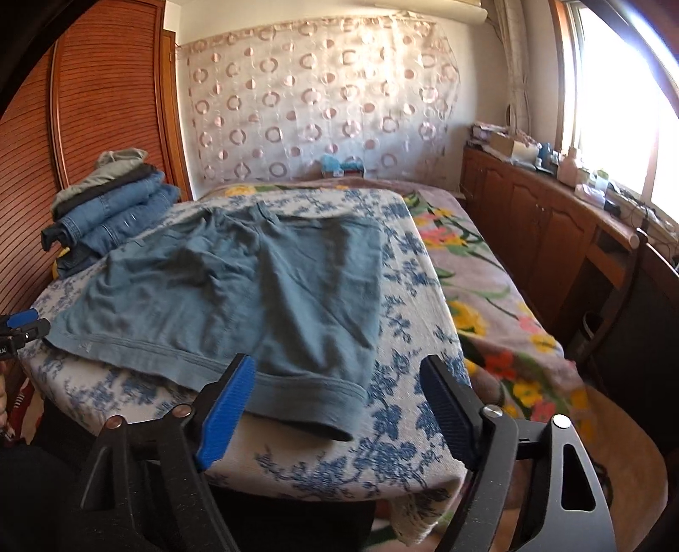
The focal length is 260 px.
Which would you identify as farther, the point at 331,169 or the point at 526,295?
the point at 331,169

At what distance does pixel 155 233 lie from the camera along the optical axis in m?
0.37

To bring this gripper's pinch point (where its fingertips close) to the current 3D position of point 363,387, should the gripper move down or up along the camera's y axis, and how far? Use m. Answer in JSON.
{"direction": "down", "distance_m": 0.031}

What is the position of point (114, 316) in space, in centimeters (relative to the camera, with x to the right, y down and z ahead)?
(-25.4, 3.0, 21.7)

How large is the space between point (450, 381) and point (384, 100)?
2.19 meters

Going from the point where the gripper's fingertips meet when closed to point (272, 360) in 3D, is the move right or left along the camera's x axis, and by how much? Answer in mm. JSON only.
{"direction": "left", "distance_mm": 51}

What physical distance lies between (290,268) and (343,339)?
4.55 inches

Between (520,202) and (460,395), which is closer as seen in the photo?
(460,395)

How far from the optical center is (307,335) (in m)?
0.21

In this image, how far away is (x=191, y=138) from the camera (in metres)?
1.83

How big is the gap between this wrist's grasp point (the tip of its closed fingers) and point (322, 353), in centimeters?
7.0

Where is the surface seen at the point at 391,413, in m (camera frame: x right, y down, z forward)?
(0.037, 0.084, 0.161)

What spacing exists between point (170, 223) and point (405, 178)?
1.98 m

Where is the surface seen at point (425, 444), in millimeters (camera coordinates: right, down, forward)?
(57, 102, 144)

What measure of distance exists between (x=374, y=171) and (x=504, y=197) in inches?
42.85

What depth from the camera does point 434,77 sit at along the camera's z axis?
1.44 metres

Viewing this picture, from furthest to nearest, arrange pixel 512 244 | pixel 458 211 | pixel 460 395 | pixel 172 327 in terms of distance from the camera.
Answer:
1. pixel 512 244
2. pixel 458 211
3. pixel 172 327
4. pixel 460 395

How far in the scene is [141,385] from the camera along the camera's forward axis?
16.4 cm

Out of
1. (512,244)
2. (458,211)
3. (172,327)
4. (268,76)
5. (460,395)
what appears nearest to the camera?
(460,395)

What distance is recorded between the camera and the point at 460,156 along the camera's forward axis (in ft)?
5.98

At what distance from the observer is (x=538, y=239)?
102.6cm

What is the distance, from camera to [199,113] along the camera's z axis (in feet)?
5.54

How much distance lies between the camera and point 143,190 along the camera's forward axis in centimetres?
40.6

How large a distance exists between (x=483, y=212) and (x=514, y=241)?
17.32 inches

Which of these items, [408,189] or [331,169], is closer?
[408,189]

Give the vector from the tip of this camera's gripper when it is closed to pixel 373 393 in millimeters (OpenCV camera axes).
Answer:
(24, 36, 43)

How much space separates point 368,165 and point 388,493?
7.199 ft
